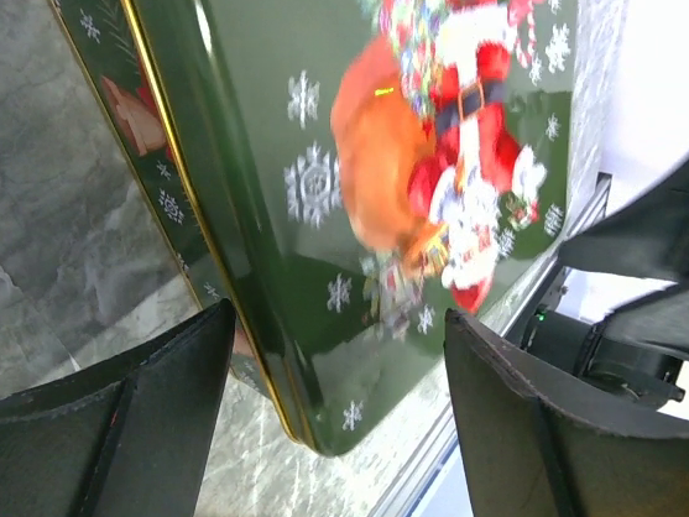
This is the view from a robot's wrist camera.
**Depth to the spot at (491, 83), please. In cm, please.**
The depth is 15.7 centimetres.

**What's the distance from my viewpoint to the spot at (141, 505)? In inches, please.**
The depth is 3.5 inches.

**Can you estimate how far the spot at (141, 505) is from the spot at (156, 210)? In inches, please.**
approx 3.3 inches

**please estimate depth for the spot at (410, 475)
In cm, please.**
40.7 centimetres or so.

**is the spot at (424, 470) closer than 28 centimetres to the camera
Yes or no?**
No

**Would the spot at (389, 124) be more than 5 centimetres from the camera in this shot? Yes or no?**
Yes

